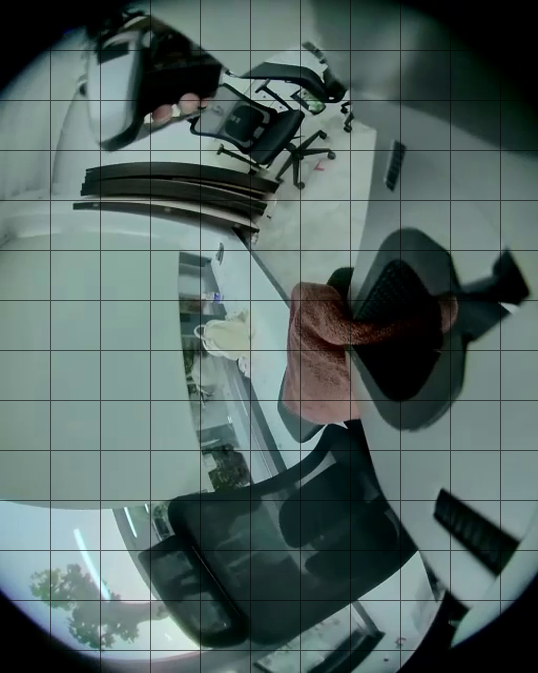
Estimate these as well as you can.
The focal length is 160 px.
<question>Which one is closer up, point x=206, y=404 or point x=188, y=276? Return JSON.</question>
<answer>{"value": "point x=206, y=404"}</answer>
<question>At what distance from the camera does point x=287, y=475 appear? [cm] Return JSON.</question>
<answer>{"value_cm": 30.8}</answer>
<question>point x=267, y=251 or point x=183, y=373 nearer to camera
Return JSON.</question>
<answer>{"value": "point x=183, y=373"}</answer>
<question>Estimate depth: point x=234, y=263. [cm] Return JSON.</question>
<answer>{"value_cm": 112.2}</answer>
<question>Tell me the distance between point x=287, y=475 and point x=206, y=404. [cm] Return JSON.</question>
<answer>{"value_cm": 84.0}</answer>
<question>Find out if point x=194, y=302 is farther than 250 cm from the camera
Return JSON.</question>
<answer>{"value": false}</answer>
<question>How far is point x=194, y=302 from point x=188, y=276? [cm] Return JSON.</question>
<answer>{"value_cm": 38.9}</answer>
